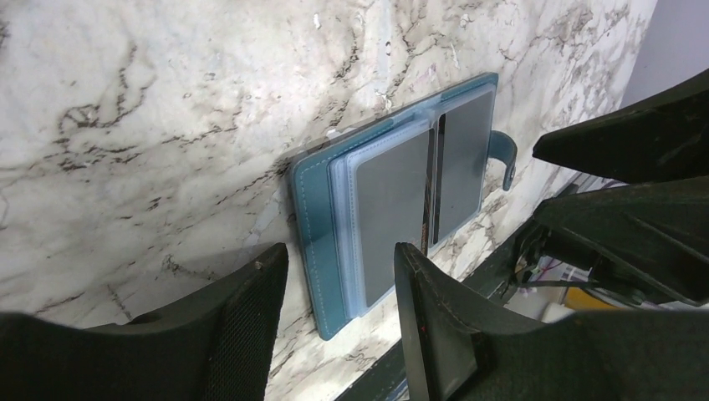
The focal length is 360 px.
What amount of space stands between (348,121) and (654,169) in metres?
0.180

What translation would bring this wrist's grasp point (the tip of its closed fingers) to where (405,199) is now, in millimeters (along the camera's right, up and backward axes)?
(32, 22, -38)

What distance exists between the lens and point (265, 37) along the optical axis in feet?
0.370

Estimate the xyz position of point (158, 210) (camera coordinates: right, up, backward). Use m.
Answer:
(-0.060, -0.002, -0.108)

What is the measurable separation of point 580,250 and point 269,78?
446 millimetres

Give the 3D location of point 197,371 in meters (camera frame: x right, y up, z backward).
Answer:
(-0.028, -0.029, -0.064)

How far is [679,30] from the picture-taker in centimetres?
52.8

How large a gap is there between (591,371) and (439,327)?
4.3 centimetres

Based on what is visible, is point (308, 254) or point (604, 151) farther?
point (604, 151)

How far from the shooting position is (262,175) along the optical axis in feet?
0.428

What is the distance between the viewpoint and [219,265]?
0.131m

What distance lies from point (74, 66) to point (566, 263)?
20.10 inches

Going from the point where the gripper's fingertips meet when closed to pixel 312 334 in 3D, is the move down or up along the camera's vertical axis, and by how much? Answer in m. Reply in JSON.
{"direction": "down", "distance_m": 0.049}

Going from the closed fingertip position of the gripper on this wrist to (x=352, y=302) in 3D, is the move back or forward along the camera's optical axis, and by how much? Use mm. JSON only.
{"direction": "forward", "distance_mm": 36}

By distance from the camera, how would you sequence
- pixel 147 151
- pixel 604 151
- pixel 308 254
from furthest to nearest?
pixel 604 151 > pixel 308 254 > pixel 147 151

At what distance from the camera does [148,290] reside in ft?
0.376

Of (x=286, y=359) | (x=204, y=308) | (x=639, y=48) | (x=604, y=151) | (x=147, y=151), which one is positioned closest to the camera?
(x=204, y=308)

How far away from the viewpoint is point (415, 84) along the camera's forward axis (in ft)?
0.578

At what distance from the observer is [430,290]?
9.4cm

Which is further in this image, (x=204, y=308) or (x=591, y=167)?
(x=591, y=167)

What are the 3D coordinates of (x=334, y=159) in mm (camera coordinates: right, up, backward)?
(-9, 18, -143)

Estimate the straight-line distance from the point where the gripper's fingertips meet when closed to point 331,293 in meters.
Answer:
0.035

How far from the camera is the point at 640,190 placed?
0.506ft

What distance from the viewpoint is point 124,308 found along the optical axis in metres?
0.111

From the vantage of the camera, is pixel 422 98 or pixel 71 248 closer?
pixel 71 248

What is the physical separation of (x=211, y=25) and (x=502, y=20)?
0.598 feet
